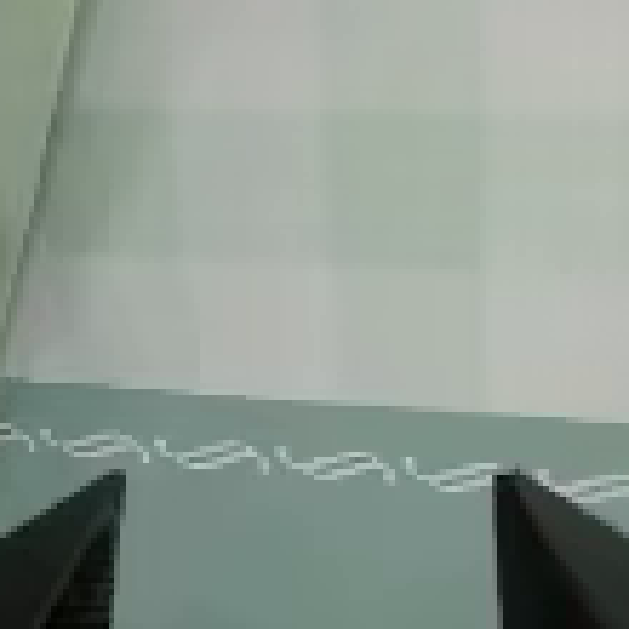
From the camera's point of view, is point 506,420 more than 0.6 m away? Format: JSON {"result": false}
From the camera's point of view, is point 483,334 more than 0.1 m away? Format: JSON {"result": true}
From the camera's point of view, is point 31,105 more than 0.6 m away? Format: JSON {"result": false}
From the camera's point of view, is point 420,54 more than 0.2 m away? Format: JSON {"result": true}
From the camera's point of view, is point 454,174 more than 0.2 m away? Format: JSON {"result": true}
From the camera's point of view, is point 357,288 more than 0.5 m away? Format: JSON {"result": false}
